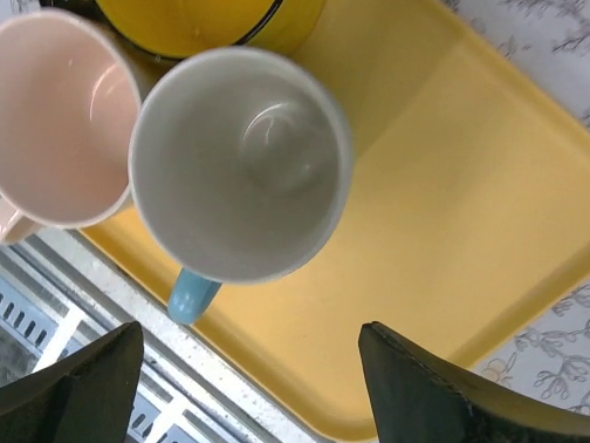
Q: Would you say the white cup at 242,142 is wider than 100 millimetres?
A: Nope.
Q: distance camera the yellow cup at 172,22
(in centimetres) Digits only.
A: 23.3
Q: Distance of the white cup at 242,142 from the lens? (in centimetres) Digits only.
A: 24.5
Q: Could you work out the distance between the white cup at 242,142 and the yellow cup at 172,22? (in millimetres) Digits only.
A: 69
